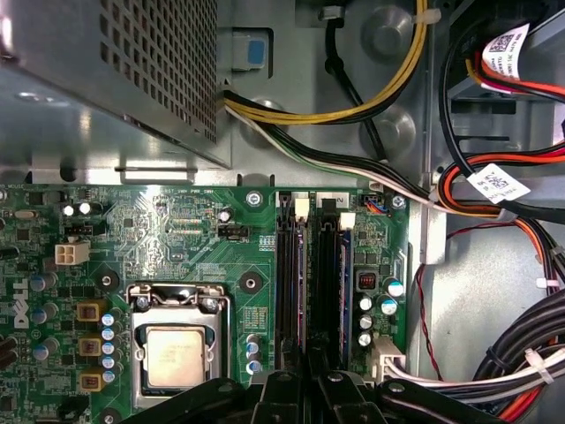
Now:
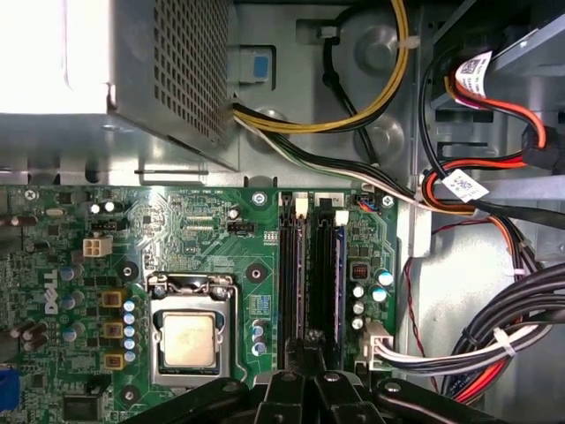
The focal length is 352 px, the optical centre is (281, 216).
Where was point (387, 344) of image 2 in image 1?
[398, 364]
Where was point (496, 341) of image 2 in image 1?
[529, 365]
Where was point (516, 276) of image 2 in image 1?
[548, 288]
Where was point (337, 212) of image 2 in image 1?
[342, 214]
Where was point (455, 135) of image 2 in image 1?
[474, 128]
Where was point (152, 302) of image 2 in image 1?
[134, 315]
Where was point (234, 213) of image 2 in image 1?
[225, 215]
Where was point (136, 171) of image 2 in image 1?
[117, 169]
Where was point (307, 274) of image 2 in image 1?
[308, 283]
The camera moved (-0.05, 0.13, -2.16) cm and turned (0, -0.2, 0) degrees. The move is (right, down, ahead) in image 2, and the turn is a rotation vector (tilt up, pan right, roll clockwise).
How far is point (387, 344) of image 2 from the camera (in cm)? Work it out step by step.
In image 1: (398, 364)
Lens distortion: small
Without the rotation = (398, 364) rotated by (0, 0.2, 0) degrees = (399, 364)
Disparity in y = 364 - 344 = 20 px
Pixels from centre = 364 - 216 = 148 px
Depth = (focal length * move down - pixels from centre * move ahead) / disparity = (352 * 0.13 - 148 * (-2.16)) / 20 = (45.76 - (-319.68)) / 20 = 365.44 / 20 = 18.3 cm
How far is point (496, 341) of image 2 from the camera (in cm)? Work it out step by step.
In image 1: (529, 365)
Lens distortion: small
Without the rotation = (529, 365) rotated by (0, 0.2, 0) degrees = (531, 365)
Disparity in x = 531 - 496 = 35 px
Pixels from centre = 531 - 281 = 250 px
Depth = (focal length * move right - pixels from centre * move ahead) / disparity = (352 * (-0.05) - 250 * (-2.16)) / 35 = (-17.6 - (-540)) / 35 = 522.4 / 35 = 14.9 cm
